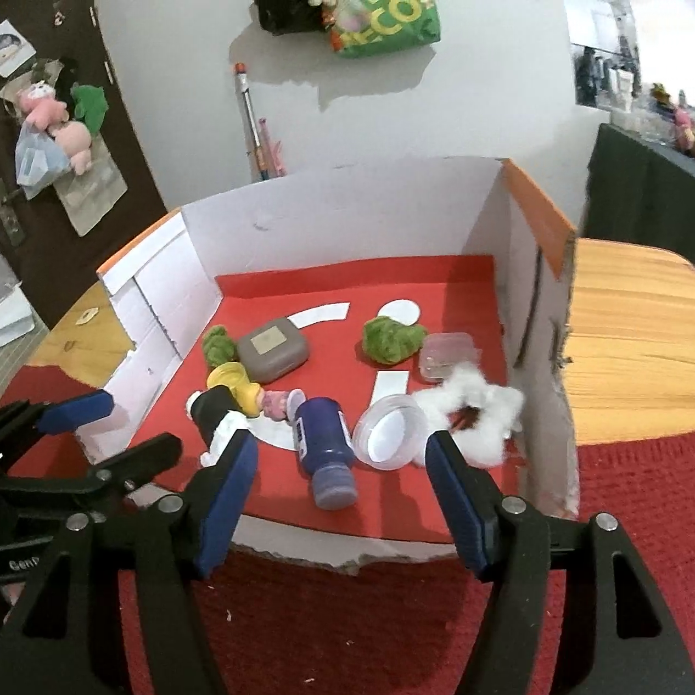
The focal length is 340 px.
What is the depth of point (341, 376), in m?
0.226
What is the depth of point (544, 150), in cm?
85.8
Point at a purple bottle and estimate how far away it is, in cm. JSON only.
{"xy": [319, 420], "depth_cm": 17.0}
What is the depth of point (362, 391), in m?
0.212
